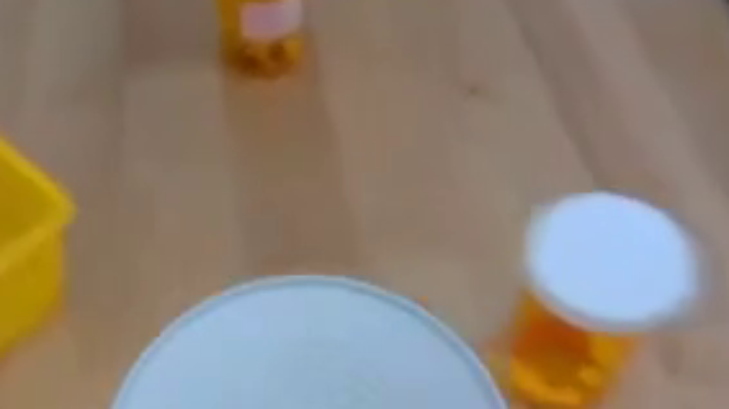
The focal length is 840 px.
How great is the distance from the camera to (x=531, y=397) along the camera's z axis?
288 mm

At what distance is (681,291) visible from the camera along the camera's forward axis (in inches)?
9.54

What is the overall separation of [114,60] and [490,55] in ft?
0.570

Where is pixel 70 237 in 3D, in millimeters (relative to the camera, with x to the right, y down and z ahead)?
(-119, 13, 327)

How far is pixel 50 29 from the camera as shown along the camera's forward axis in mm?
412

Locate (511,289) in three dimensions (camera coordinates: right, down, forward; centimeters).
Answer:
(5.2, 3.2, 32.2)

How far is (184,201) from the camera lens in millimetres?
342

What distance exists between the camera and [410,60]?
40.3 cm

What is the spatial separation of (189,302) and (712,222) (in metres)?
0.199

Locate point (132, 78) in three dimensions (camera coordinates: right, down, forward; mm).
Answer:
(-109, -60, 389)

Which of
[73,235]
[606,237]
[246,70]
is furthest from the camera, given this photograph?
[246,70]

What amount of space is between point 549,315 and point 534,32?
19.3cm

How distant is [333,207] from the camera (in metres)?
0.343

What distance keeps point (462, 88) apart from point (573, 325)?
163mm

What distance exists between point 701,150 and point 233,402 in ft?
1.071

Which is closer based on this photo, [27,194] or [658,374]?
[27,194]

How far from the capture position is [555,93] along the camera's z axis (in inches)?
15.40

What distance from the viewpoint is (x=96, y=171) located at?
0.351 m

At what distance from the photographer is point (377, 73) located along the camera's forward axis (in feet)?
1.299

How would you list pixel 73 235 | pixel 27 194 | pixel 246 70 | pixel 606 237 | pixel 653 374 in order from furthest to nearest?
pixel 246 70
pixel 73 235
pixel 653 374
pixel 27 194
pixel 606 237

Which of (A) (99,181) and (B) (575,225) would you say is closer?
(B) (575,225)

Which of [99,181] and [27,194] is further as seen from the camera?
[99,181]
